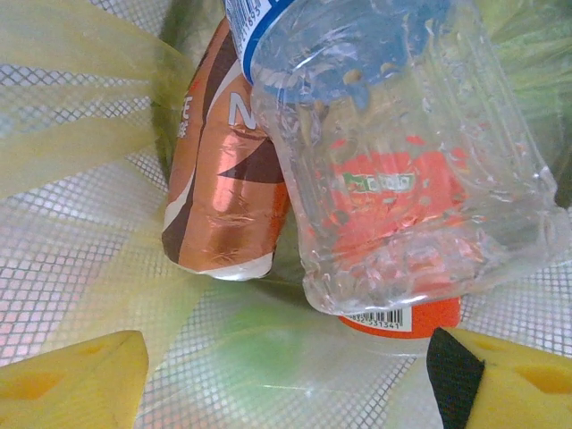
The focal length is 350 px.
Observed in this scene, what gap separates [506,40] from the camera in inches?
6.16

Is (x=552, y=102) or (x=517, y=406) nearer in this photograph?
(x=517, y=406)

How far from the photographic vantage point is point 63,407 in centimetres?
6.1

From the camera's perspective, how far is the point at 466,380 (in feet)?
0.246

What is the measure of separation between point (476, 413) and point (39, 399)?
0.084 m

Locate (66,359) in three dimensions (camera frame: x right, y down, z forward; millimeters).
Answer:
(-45, 30, 73)

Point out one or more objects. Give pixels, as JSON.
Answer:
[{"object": "clear ribbed bottle", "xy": [420, 197]}, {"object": "orange-labelled bottle", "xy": [402, 319]}, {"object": "copper-labelled bottle", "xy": [223, 179]}]

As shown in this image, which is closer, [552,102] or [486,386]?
[486,386]

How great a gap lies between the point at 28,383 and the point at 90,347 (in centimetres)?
1.3

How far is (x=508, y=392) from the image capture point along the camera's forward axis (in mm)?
61

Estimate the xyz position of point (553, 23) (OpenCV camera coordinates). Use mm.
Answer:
(118, -83, 151)

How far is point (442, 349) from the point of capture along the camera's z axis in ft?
0.279

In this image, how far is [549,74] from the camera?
158 millimetres

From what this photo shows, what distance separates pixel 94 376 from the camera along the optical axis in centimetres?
7.0

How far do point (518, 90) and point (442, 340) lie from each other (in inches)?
5.46

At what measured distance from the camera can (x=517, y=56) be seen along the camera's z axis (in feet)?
0.518

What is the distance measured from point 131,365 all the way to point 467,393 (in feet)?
0.255
